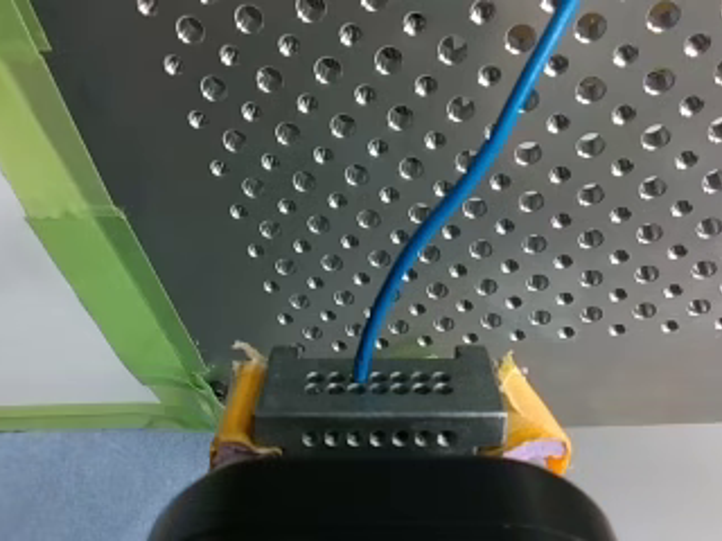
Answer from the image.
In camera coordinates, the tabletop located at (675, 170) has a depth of 0.231 meters.
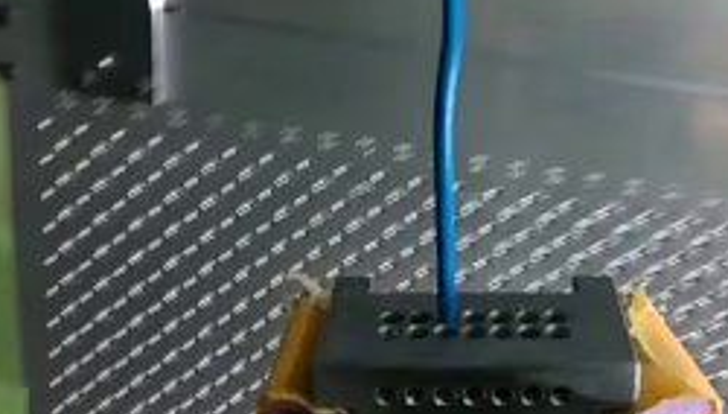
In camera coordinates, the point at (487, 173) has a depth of 0.450 meters.
